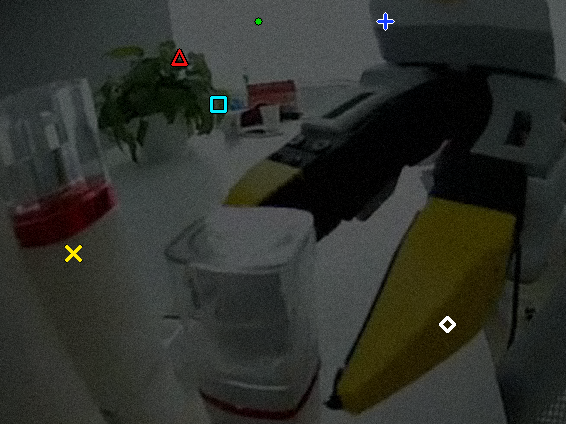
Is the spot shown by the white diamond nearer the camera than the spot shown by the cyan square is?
Yes.
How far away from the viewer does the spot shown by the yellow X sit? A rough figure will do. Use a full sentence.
The spot shown by the yellow X lies at roughly 97 mm from the camera.
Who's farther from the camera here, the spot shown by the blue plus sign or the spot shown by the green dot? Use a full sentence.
Given the spot shown by the blue plus sign and the spot shown by the green dot, the farther one from the lens is the spot shown by the green dot.
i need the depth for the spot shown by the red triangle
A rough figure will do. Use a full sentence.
Seen from the camera, the spot shown by the red triangle lies at a depth of 927 mm.
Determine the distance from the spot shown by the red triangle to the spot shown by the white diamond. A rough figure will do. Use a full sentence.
The 3D distance between the spot shown by the red triangle and the spot shown by the white diamond comes to 1027 mm.
